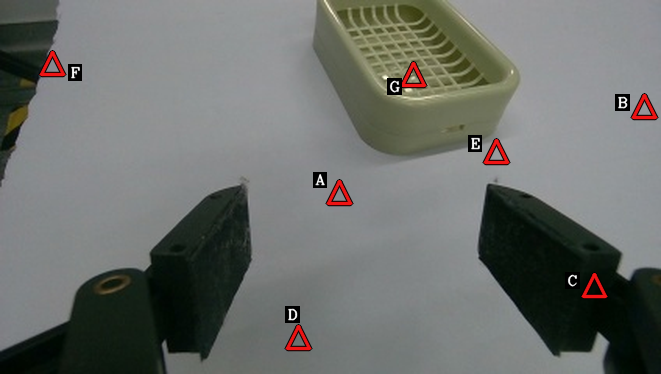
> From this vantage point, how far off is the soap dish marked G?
19.9 centimetres.
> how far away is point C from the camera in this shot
6.7 centimetres.
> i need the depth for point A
16.2 centimetres.
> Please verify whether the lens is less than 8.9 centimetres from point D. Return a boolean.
False
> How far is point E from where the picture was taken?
18.6 centimetres.
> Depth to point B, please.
22.2 centimetres.
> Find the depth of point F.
20.5 centimetres.
